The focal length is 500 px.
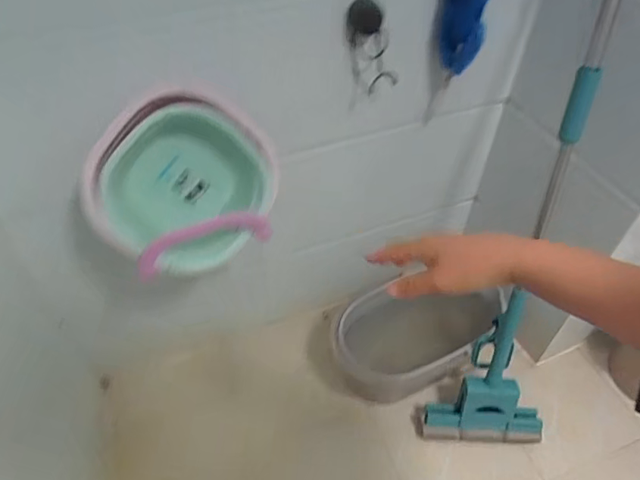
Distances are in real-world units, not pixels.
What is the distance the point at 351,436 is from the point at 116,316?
0.570 metres

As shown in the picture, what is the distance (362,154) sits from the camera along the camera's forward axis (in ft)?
3.437

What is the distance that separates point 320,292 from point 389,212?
0.278 m

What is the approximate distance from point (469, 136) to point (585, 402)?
2.243ft

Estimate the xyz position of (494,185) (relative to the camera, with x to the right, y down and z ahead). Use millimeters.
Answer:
(457, -142, 1315)

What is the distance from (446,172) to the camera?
47.59 inches

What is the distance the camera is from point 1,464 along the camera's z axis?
0.975 metres

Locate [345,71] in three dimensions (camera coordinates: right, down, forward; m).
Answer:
(0.043, -0.278, 0.828)

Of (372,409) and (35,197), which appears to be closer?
(35,197)

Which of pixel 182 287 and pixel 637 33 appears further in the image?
pixel 182 287

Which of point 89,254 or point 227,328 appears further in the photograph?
point 227,328

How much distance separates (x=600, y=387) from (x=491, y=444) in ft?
1.040

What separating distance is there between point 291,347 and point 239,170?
0.511 m

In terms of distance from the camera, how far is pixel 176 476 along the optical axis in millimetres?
1041

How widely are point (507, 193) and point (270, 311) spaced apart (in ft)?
2.302

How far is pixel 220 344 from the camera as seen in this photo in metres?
1.094

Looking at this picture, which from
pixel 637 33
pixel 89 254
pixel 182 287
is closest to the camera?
pixel 637 33

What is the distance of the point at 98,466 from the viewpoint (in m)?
1.024

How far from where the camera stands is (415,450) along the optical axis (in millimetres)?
1118

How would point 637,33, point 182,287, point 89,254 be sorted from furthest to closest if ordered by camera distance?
1. point 182,287
2. point 89,254
3. point 637,33

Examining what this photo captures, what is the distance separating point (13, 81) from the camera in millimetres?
748

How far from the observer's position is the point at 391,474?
1.081 metres

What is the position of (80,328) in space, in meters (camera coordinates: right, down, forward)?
(-0.484, 0.178, 1.017)
